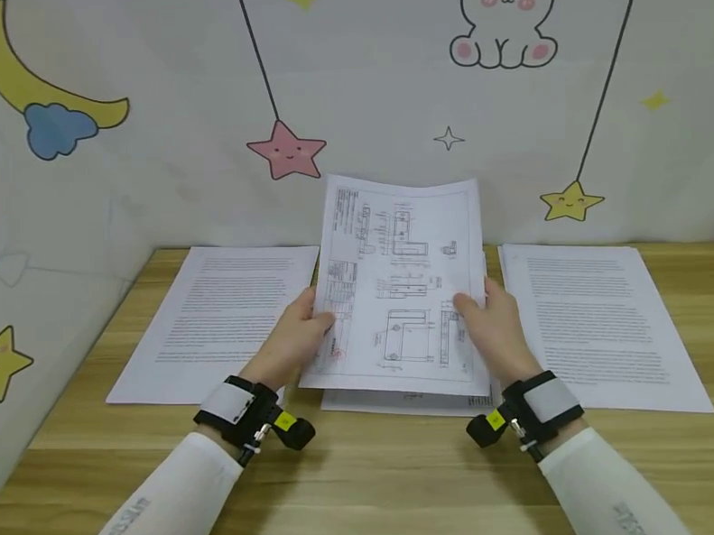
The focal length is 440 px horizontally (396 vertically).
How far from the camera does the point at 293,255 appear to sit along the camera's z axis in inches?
29.94

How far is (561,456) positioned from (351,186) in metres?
0.408

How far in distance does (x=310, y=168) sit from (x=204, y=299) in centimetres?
26.9

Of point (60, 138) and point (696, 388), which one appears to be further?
point (60, 138)

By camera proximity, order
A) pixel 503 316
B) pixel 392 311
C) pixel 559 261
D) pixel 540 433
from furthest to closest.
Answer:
pixel 559 261
pixel 392 311
pixel 503 316
pixel 540 433

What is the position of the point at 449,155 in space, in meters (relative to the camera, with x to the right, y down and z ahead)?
(0.127, -0.172, 0.594)

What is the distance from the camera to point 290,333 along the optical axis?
1.574 ft

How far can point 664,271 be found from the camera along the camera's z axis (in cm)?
62.6

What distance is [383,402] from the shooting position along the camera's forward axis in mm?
532

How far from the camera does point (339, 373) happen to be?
508 millimetres

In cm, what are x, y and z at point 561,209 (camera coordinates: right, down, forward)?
(30.8, -9.6, 63.8)

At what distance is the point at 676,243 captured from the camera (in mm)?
668

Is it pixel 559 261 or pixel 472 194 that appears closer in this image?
pixel 472 194

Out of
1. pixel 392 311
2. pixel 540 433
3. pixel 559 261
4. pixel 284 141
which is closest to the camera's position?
pixel 540 433

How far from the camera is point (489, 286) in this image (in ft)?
1.670

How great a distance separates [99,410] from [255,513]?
0.811 feet

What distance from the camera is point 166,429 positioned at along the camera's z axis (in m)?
0.559

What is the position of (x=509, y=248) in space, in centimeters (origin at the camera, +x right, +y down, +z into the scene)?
(24.7, -3.4, 69.9)

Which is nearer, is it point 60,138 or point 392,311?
point 392,311

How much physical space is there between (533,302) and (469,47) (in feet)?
1.257

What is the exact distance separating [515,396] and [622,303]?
0.301 metres

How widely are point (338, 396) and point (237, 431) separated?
0.147 meters

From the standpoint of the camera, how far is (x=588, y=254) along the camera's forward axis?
26.26 inches
